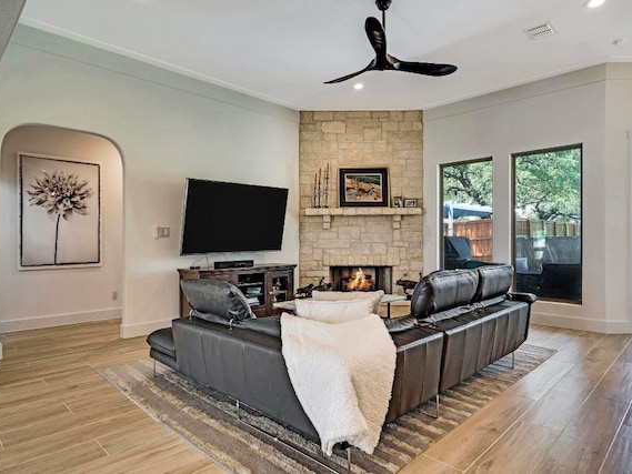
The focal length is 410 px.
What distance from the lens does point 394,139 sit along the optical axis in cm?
684

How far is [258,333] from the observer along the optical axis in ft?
8.07

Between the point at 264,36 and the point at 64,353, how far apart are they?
3.77 metres

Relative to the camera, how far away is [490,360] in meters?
3.28

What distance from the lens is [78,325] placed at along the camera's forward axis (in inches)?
206

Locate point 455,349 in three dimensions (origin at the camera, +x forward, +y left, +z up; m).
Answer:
(2.76, -0.92, -0.74)

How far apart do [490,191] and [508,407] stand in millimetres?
4041

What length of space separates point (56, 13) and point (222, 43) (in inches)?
60.6

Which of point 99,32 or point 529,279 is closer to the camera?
point 99,32

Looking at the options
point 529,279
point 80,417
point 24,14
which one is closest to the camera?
point 80,417

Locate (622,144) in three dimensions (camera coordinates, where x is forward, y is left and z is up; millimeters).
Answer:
(5094, -3678, 1107)

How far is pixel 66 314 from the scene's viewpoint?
5.34m

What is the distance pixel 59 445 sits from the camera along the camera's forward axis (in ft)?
7.56

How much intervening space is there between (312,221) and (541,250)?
333 cm

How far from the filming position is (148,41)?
4.31 meters

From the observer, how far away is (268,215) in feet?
19.7

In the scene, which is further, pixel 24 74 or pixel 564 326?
pixel 564 326

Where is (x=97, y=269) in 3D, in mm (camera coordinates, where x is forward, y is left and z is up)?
(5677, 3048, -449)

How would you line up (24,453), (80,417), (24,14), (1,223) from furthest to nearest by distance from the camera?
(1,223) > (24,14) > (80,417) > (24,453)

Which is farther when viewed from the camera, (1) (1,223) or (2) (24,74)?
(1) (1,223)

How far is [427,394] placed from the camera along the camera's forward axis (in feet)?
8.37

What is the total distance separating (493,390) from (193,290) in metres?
2.36

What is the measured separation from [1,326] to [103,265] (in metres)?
1.37
